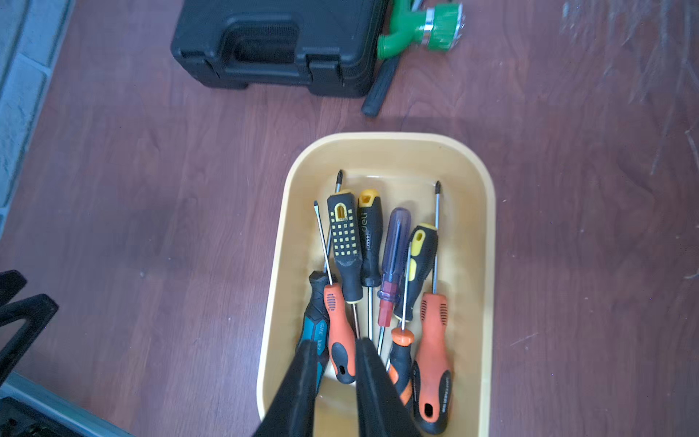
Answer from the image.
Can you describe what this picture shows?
A cream tray of assorted screwdrivers sits on a reddish-brown wood surface, with a black case and a green nozzle-like object behind it and dark gripper fingers reaching in from the bottom edge.
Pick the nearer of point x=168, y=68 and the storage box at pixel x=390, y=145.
storage box at pixel x=390, y=145
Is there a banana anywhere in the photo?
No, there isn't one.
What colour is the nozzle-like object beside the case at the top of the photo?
It is green.
